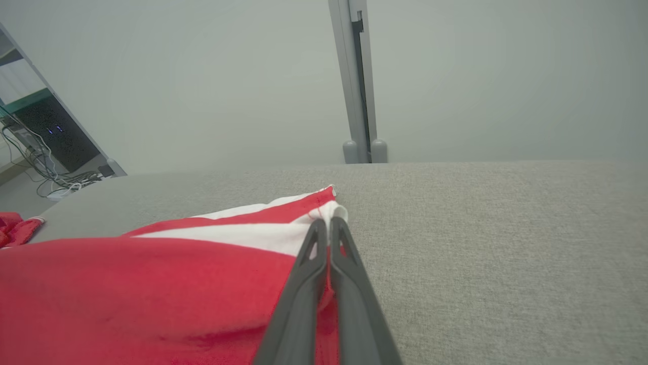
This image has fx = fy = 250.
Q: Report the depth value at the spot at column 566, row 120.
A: approx. 19 inches
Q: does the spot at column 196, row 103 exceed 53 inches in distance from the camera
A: no
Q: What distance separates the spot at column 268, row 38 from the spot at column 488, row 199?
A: approx. 21 inches
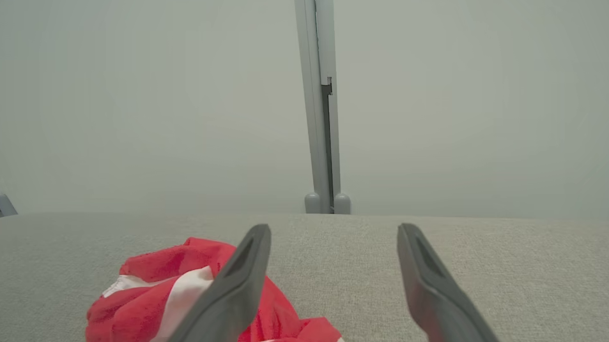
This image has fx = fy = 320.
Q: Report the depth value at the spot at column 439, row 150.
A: approx. 26 inches
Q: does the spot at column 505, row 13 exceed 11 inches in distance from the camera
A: yes
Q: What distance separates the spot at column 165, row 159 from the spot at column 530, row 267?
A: approx. 31 inches
